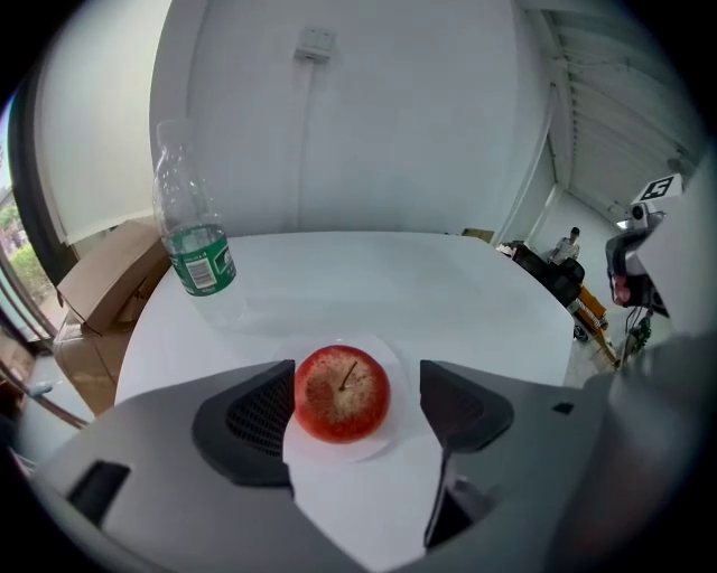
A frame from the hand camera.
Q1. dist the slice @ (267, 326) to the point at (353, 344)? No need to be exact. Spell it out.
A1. Not in view

Q2. Locate the small white plate with one point.
A2. (387, 440)

Q3. Compare the depth of the point at (289, 405) and the point at (431, 249); which is closer to the camera?
A3. The point at (289, 405)

